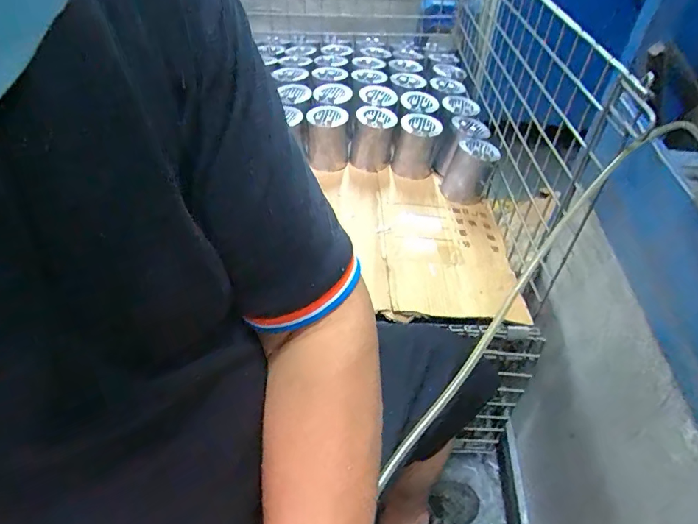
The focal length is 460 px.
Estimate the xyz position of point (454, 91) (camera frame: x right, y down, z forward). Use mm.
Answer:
(251, -405, 1085)

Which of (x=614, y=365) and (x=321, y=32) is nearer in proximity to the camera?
(x=614, y=365)

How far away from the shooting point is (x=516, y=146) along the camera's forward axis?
86.9 centimetres

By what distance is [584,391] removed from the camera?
698 mm

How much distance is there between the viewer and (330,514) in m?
0.266

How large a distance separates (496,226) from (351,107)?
0.409 m

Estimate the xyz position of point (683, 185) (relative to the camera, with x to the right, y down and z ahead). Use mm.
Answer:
(372, -85, 508)

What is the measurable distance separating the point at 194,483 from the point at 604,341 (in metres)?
0.606

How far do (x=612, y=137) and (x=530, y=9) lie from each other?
375 millimetres

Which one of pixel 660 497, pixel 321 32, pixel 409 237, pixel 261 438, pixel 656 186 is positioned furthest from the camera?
pixel 321 32

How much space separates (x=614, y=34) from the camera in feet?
2.363

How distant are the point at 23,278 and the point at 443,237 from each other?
78.3 cm

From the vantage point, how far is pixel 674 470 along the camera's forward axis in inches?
18.86

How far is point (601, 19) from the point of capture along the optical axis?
774 millimetres

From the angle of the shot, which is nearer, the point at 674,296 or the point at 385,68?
the point at 674,296

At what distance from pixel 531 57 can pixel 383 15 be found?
707mm

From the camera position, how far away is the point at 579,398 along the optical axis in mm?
708

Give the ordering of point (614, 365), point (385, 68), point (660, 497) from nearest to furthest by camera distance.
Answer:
point (660, 497)
point (614, 365)
point (385, 68)

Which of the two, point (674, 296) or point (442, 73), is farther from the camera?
point (442, 73)

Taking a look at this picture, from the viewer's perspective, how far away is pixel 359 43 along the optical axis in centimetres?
126.6

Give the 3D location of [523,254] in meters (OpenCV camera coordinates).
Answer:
(0.324, -0.014, 0.849)

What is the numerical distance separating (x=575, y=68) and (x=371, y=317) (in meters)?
0.553

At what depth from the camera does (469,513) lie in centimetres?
100.7
